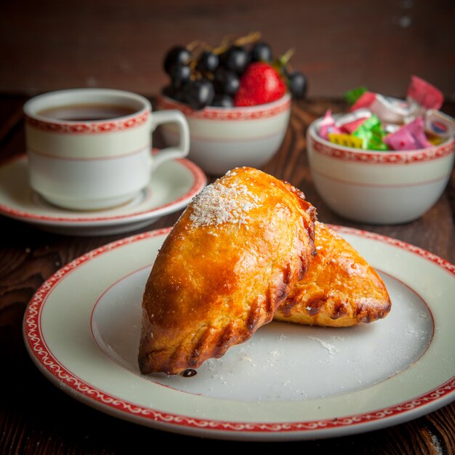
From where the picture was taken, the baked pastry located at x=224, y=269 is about 52.0 cm away.
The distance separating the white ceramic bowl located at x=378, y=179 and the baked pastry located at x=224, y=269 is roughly 21.3 cm.
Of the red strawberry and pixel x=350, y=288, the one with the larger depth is the red strawberry.
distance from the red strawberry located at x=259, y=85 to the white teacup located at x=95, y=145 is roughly 15.7 cm
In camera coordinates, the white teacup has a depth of 69.5 cm.
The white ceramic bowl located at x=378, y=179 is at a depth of 70.1 cm.
